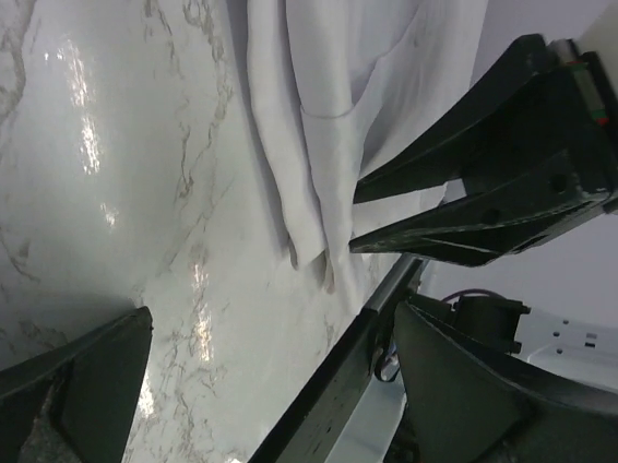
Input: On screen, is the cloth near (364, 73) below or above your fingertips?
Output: Above
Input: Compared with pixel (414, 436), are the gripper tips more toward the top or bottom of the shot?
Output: Top
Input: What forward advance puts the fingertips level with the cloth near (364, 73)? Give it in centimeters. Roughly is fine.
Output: Around 17 centimeters
